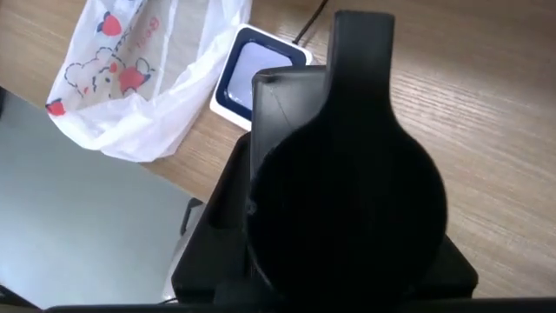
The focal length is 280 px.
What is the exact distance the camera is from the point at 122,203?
1325 mm

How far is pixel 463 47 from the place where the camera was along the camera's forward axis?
30.1cm

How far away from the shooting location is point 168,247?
1.247 metres

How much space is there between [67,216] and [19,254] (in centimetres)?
39.5

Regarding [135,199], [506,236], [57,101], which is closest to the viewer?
[506,236]

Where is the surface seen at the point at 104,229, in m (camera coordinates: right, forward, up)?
(-0.832, 1.346, -0.367)

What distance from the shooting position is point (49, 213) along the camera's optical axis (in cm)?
144.8

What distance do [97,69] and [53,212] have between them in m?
1.449

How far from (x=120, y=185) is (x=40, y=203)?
0.531m

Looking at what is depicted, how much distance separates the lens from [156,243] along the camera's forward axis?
1.265 m

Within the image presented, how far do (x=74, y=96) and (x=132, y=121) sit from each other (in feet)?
0.410

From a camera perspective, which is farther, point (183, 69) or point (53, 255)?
point (53, 255)

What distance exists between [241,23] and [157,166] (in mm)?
235

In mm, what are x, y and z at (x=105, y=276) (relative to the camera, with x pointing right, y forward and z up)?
(-823, 1334, -590)

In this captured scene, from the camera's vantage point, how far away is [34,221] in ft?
4.846

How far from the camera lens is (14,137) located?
5.044 feet

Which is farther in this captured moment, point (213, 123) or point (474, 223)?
point (213, 123)

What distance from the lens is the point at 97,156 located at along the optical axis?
1.378 metres

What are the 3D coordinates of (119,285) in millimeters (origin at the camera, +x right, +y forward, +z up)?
(-744, 1313, -625)

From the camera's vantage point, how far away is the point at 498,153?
29.0cm

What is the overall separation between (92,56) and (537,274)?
575 mm

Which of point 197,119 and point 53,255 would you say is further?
point 53,255

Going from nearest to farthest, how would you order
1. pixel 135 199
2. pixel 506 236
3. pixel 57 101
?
1. pixel 506 236
2. pixel 57 101
3. pixel 135 199
